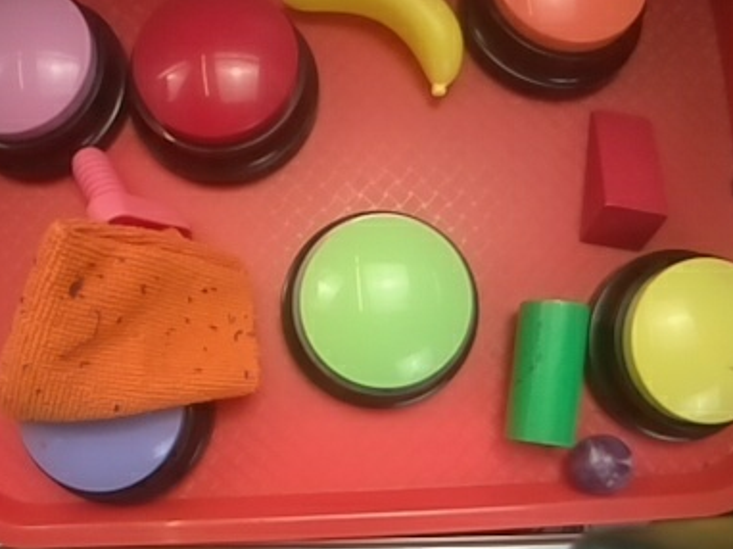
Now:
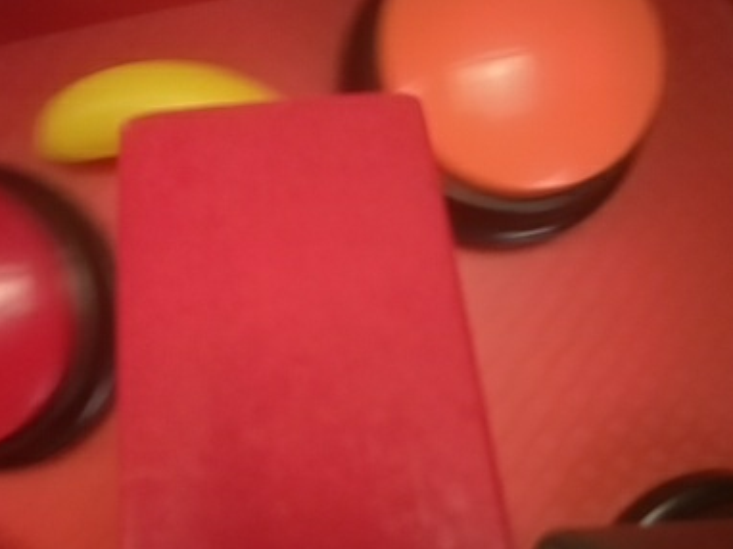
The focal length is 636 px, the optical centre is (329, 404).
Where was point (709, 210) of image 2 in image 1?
[678, 98]
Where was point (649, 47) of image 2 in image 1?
out of view
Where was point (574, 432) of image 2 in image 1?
[585, 219]
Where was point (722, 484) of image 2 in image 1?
[679, 255]
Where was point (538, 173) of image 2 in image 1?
[571, 35]
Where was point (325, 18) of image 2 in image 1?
out of view
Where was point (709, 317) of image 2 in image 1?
[676, 163]
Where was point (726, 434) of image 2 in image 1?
[686, 239]
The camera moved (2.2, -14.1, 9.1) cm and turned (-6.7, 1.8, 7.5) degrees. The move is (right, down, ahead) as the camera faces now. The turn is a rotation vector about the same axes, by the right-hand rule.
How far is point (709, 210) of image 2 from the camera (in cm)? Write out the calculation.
In image 1: (678, 98)
Lens distortion: too large to triangulate
Depth ≈ 18.6 cm
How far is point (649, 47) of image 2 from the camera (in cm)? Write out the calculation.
In image 1: out of view, so can't triangulate
Depth ≈ 14.5 cm
